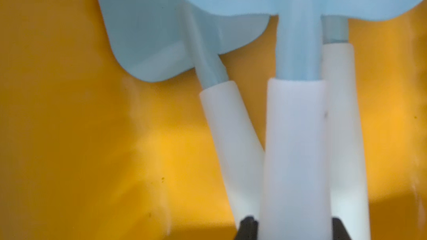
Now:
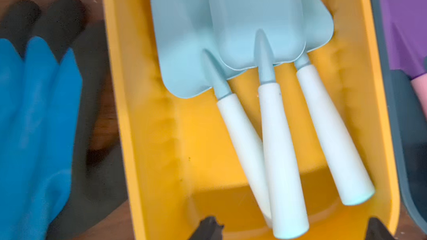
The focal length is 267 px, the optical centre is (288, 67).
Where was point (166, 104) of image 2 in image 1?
[117, 95]
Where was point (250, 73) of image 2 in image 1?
[266, 41]
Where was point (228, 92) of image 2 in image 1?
[220, 78]
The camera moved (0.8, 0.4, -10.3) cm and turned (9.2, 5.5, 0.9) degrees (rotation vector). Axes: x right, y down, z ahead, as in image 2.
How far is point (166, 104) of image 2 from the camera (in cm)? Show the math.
Match in image 1: (117, 95)
Lens distortion: small
Corrected for the turn = (117, 95) rotated by (-9.2, -5.5, -0.9) degrees = (73, 146)
Shift in x = 73 - 166 = -93 px
Pixels from centre = 73 - 288 = -215 px
Depth = (focal length × move right - pixels from centre × move ahead) / shift = (267 × 0.8 - (-215) × (-10.3)) / (-93) = (213.6 - 2214.5) / (-93) = -2000.9 / (-93) = 21.5 cm
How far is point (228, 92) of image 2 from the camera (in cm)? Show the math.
Match in image 1: (220, 78)
Lens distortion: small
Corrected for the turn = (220, 78) rotated by (-9.2, -5.5, -0.9) degrees = (191, 124)
Shift in x = 191 - 228 = -37 px
Pixels from centre = 191 - 288 = -97 px
Depth = (focal length × move right - pixels from centre × move ahead) / shift = (267 × 0.8 - (-97) × (-10.3)) / (-37) = (213.6 - 999.1) / (-37) = -785.5 / (-37) = 21.2 cm
